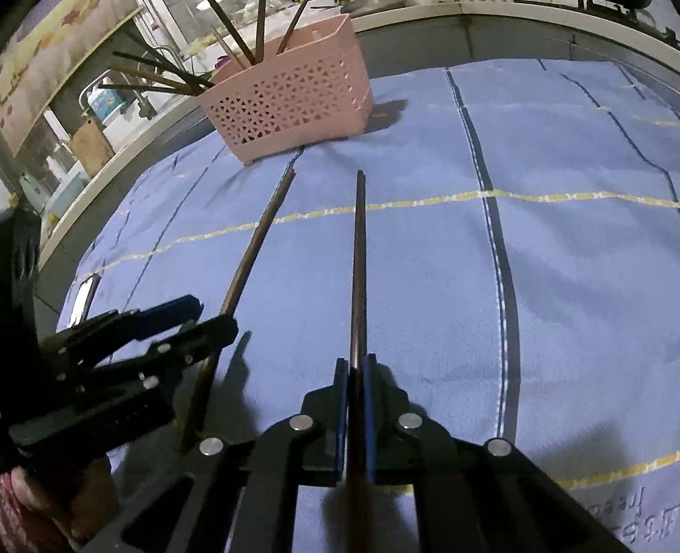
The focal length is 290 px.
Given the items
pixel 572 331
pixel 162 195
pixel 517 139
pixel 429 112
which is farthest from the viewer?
pixel 162 195

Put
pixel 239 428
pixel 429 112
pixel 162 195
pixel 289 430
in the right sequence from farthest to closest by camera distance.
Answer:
pixel 162 195 > pixel 429 112 > pixel 239 428 > pixel 289 430

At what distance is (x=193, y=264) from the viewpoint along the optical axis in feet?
0.744

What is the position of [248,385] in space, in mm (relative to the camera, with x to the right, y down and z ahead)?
(-51, 59, 145)

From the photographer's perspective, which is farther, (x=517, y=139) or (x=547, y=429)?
(x=517, y=139)

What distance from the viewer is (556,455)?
0.236 ft

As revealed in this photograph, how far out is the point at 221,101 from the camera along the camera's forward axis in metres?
0.236

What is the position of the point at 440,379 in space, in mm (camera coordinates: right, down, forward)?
(42, 43, 111)

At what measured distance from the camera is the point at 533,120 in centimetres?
18.4

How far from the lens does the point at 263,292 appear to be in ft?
0.584

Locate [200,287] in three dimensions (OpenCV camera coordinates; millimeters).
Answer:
(-109, 7, 205)

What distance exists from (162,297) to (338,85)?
0.785 feet

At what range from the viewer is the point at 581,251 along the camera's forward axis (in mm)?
111

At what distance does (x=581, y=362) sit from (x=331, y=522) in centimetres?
12.9

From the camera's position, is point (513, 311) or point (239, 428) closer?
point (513, 311)

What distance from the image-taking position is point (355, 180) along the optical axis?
0.209 metres

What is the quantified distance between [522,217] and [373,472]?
14.9 cm

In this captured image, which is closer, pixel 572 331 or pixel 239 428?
pixel 572 331

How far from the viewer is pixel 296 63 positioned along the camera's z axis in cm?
19.5

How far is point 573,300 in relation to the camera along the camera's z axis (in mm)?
101

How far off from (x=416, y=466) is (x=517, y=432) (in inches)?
2.37

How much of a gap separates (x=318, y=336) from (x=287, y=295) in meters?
0.036

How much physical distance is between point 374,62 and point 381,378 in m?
0.797
